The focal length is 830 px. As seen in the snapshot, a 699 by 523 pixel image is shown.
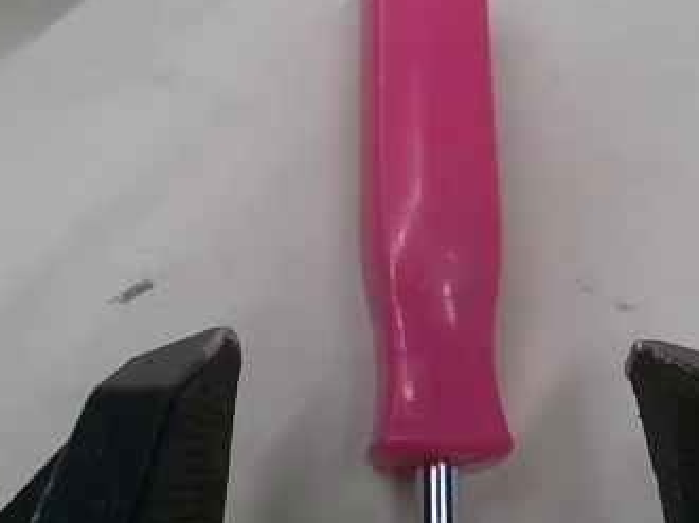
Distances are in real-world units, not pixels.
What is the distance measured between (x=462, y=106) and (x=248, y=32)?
0.046 m

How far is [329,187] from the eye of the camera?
13.3cm

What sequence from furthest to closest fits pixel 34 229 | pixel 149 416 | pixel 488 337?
pixel 34 229 > pixel 488 337 > pixel 149 416

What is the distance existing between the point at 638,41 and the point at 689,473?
0.284ft

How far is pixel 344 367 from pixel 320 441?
1.1 centimetres

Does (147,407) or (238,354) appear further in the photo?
(238,354)

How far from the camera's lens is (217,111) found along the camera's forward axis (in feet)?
0.452

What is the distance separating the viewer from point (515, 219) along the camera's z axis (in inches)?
5.10

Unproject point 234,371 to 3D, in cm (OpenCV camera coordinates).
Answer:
(-1.5, 1.4, 10.7)

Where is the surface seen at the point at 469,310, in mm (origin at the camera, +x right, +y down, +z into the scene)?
(15, 6, 105)

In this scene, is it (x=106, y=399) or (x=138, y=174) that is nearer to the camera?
(x=106, y=399)

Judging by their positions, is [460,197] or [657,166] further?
[657,166]

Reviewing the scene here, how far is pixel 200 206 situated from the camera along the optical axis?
131 millimetres

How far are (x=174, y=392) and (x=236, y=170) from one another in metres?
0.062

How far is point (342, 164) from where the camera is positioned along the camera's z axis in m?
0.135

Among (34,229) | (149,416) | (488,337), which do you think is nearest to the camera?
(149,416)

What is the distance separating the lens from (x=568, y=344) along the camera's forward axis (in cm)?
11.9

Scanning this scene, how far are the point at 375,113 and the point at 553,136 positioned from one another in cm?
3.5

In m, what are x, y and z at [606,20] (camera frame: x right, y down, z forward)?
(0.046, -0.043, 0.148)

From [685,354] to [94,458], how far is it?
0.067 m

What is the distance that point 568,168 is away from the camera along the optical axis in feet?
0.438

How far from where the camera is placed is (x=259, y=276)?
0.412 ft

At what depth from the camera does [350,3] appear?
0.148 m
